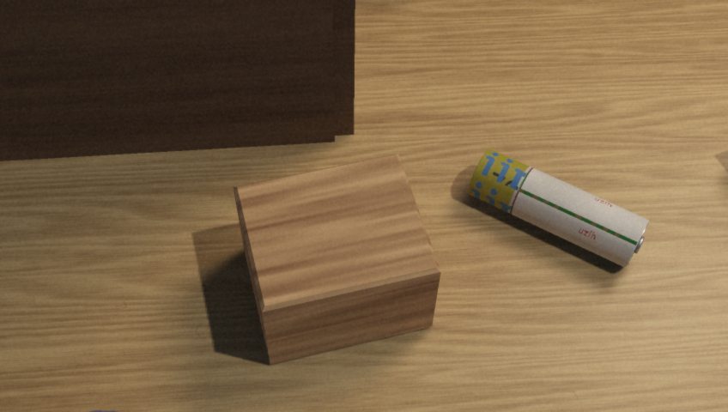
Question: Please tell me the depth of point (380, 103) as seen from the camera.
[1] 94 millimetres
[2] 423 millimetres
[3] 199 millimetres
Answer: 2

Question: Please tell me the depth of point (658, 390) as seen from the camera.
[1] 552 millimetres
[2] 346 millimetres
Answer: 2

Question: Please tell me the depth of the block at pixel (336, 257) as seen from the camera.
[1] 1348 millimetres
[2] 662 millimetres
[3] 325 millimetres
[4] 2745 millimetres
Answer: 3

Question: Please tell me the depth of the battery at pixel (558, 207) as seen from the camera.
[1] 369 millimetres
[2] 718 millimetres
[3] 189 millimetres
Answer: 1

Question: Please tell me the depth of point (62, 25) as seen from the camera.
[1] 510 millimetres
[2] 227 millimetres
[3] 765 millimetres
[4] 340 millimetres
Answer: 4

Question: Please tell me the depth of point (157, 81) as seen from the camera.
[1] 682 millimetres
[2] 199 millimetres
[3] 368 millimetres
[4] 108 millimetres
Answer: 3

